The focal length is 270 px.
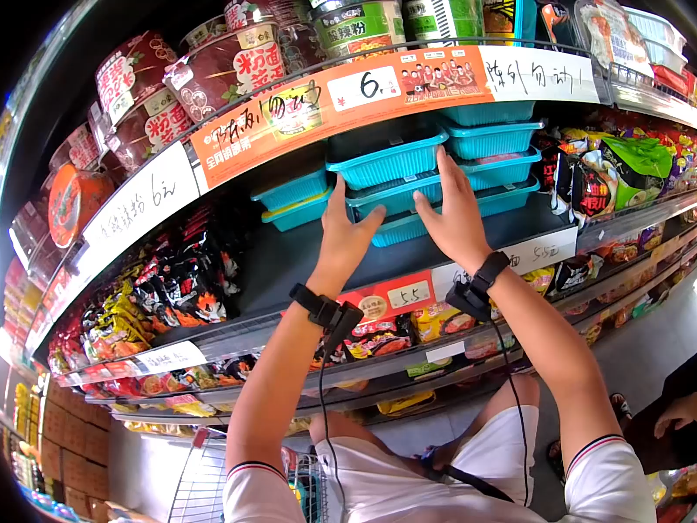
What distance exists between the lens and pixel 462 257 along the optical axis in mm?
329

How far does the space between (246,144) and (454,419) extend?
47.37 inches

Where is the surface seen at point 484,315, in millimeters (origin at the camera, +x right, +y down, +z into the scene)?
(190, 74, 336)

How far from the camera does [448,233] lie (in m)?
0.332

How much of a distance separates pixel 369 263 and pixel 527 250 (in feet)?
0.925

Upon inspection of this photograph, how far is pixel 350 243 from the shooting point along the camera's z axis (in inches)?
13.09

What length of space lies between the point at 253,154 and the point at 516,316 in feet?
1.185

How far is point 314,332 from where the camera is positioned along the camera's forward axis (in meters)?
0.317

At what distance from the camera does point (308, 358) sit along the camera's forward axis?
317 mm

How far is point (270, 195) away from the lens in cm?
55.2

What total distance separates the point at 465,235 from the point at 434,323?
0.268 m

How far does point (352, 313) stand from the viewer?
352 millimetres

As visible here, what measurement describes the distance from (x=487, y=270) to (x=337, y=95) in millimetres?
268

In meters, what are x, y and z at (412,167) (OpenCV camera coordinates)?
(0.093, -0.141, 0.375)

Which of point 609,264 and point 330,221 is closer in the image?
point 330,221

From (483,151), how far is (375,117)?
0.256m

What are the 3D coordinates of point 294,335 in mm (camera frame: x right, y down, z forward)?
(-63, 83, 296)

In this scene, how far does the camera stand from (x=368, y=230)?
34.3 centimetres

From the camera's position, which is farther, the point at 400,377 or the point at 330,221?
the point at 400,377

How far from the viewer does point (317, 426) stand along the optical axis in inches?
26.43
